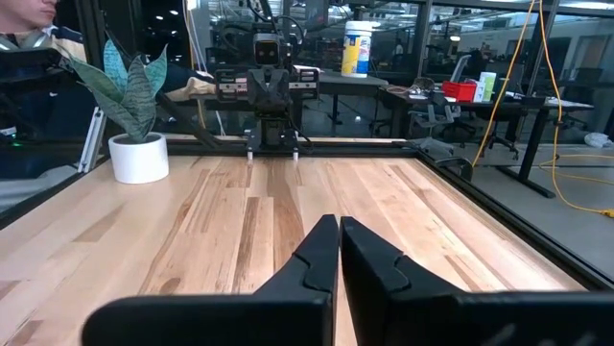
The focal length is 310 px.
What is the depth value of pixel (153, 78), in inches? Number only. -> 20.5
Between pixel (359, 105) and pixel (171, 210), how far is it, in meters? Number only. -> 3.385
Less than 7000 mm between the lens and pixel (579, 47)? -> Yes.
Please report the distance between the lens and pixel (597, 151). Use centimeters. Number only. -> 377.4
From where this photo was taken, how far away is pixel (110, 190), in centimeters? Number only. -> 53.1
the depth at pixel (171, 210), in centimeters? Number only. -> 48.2
